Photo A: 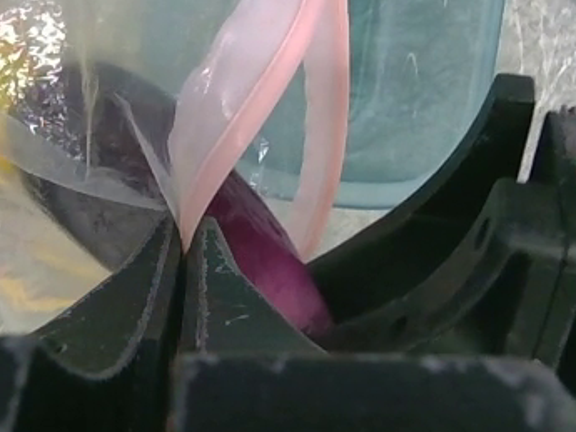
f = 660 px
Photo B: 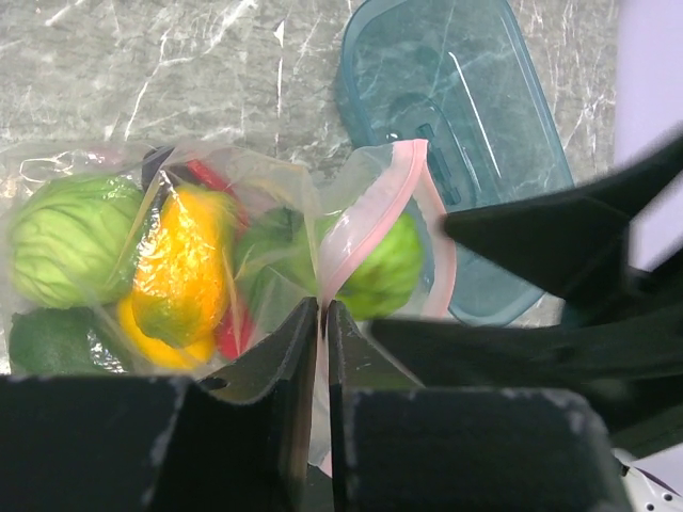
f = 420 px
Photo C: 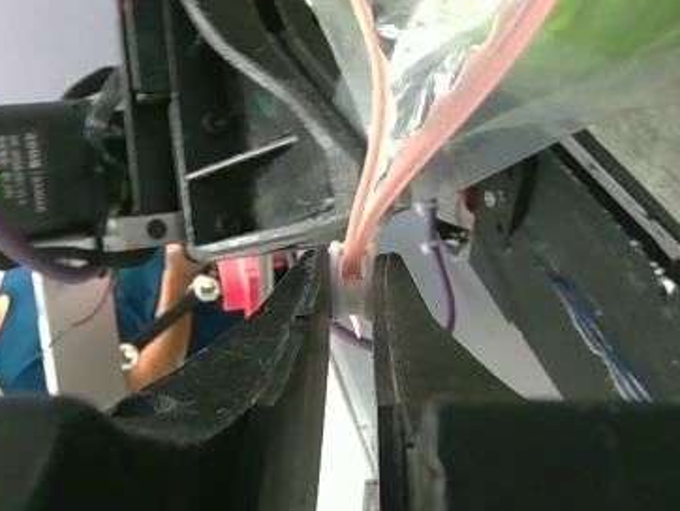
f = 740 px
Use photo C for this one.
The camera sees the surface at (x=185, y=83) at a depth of 21.6 centimetres.
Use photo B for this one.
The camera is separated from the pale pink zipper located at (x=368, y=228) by 16.5 centimetres.
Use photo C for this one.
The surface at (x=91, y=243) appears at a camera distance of 28.7 centimetres.
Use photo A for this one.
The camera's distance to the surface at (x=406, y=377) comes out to 3.4 centimetres.
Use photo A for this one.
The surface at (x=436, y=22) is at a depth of 52.0 centimetres.
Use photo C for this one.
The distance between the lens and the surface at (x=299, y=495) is 7.5 centimetres.
